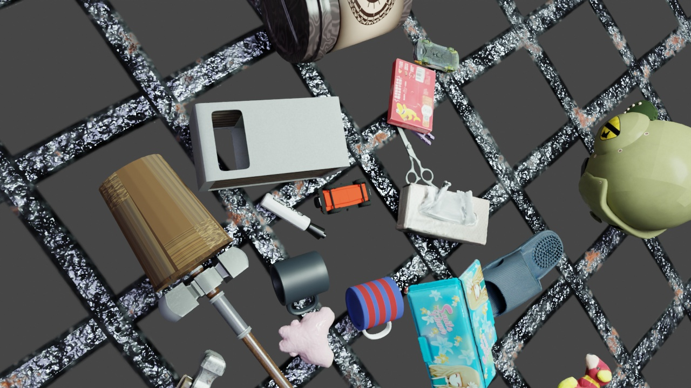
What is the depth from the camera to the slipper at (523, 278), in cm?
97.8
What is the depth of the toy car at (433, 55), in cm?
99.3
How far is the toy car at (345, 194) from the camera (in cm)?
87.5
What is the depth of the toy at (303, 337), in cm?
81.8
